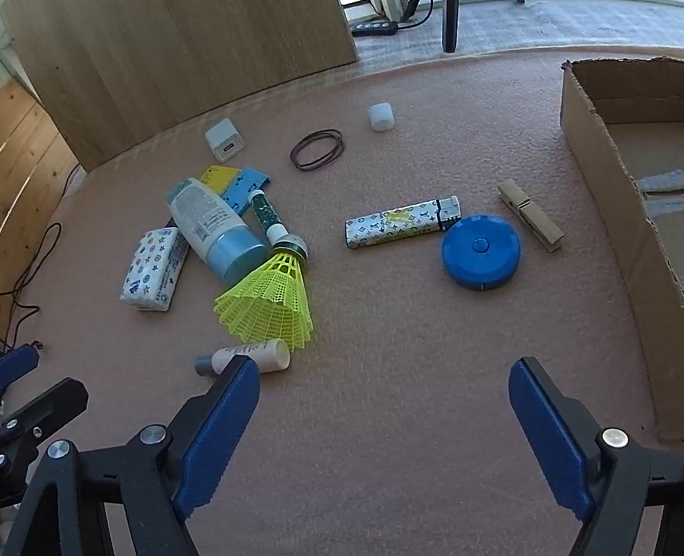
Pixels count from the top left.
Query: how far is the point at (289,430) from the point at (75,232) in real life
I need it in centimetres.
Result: 49.0
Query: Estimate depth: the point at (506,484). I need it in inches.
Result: 6.2
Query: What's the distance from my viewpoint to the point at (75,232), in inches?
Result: 18.4
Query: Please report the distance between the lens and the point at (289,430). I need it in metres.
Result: 0.217
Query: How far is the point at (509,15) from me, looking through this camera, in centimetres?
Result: 36.5
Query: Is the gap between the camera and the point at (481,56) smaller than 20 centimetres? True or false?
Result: false
